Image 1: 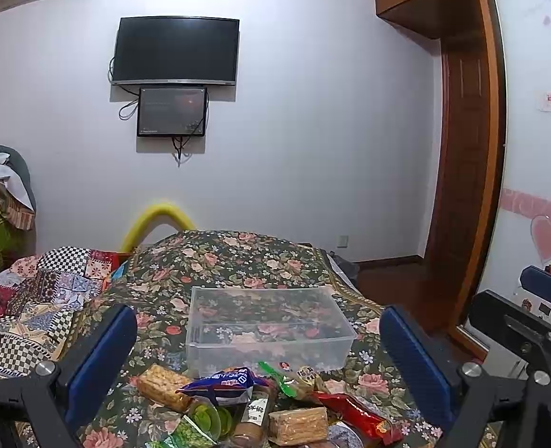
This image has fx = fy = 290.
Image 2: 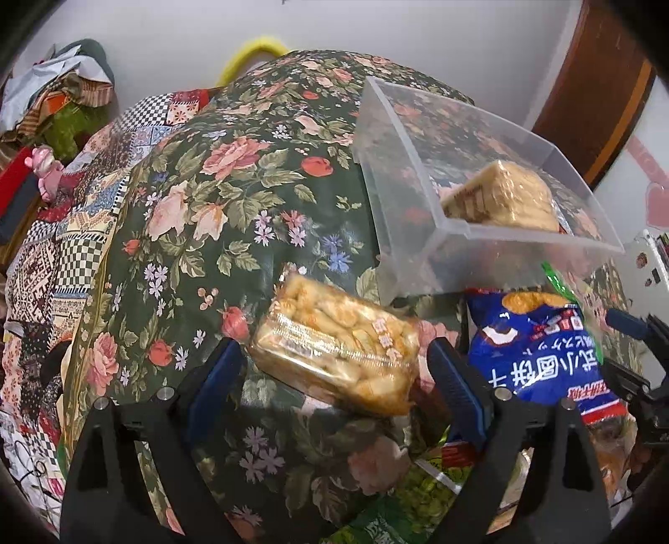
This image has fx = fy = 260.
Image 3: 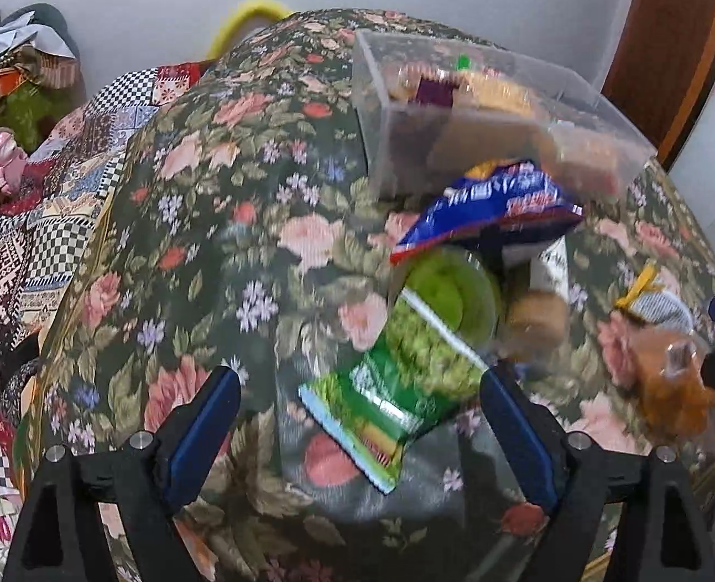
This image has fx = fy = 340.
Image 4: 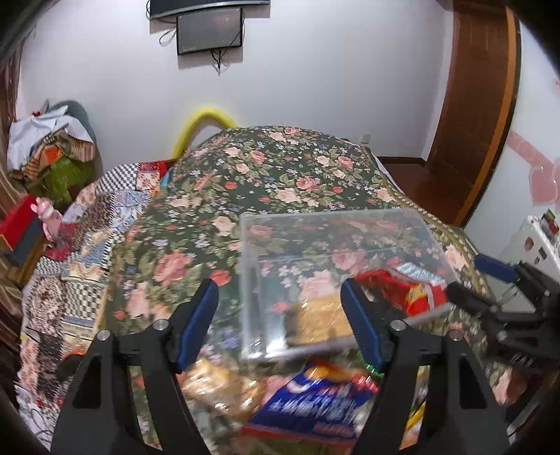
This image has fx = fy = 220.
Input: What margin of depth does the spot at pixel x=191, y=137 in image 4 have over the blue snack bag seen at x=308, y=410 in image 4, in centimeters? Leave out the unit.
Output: 117.3
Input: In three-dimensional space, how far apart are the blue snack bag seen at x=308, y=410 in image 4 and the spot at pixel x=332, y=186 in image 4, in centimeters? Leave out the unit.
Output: 49.0
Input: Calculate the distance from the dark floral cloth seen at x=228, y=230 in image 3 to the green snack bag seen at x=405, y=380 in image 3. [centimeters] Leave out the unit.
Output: 14.1
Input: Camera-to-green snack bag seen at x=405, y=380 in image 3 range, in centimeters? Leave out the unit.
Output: 13.3
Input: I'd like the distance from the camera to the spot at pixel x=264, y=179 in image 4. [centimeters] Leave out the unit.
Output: 51.7
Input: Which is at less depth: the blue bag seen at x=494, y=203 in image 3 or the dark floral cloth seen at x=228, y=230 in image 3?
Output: blue bag
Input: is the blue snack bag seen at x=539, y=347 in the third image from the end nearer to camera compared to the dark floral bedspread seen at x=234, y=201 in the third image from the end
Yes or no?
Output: Yes.
